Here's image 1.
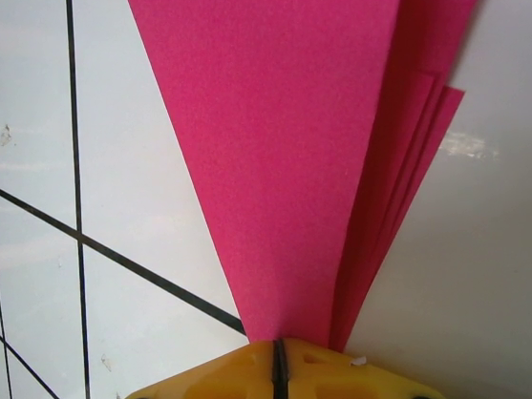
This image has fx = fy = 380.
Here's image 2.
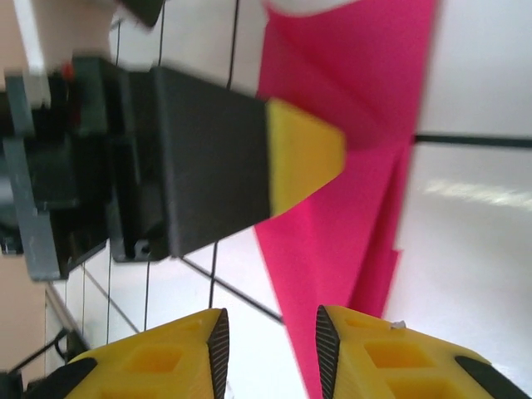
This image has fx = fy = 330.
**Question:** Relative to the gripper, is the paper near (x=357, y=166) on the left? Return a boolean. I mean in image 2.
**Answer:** False

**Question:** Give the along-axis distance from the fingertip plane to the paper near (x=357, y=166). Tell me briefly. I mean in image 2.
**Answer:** Around 6.3 cm to go.

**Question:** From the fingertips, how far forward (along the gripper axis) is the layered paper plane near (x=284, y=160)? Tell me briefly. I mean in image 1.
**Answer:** 0.7 cm.

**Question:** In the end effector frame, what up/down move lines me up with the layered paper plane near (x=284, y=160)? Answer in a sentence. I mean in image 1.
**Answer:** The layered paper plane near (x=284, y=160) is 4.9 cm up.

